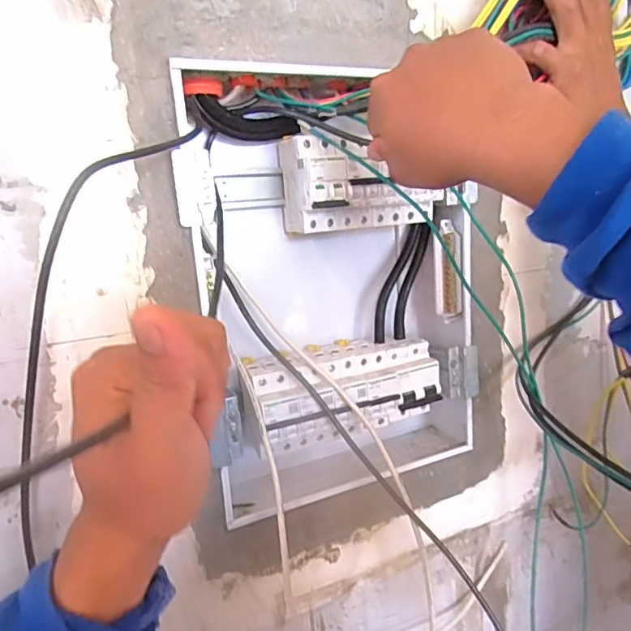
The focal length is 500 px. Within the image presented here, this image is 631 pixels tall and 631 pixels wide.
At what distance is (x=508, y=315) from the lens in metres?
0.550

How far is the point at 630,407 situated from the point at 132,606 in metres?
0.596

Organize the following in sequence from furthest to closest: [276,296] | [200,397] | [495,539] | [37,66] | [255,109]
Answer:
1. [495,539]
2. [276,296]
3. [255,109]
4. [37,66]
5. [200,397]

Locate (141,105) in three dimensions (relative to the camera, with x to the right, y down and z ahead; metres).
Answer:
(-0.130, -0.157, 0.374)

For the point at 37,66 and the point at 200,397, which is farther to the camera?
the point at 37,66

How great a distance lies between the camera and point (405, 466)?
0.540 m

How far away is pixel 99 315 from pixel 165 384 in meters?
0.216

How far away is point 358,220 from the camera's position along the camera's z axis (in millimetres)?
480

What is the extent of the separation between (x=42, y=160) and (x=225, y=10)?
0.182m

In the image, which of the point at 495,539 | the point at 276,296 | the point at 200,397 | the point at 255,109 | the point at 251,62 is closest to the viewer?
the point at 200,397

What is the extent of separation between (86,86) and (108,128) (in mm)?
31

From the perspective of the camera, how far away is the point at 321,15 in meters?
0.422

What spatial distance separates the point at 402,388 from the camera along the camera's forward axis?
1.645ft

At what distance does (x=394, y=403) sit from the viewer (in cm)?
50.4

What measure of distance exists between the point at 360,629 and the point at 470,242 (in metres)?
0.432

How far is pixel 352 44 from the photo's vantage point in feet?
1.433

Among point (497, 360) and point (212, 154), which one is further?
point (497, 360)

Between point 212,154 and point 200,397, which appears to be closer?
point 200,397

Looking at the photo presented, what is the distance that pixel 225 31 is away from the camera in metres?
0.393

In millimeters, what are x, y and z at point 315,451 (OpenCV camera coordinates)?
(0, 134, 494)

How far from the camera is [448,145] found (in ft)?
0.954

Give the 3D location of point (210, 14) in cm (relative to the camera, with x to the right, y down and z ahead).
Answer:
(-8.1, -23.4, 38.7)

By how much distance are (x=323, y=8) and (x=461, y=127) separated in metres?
0.223
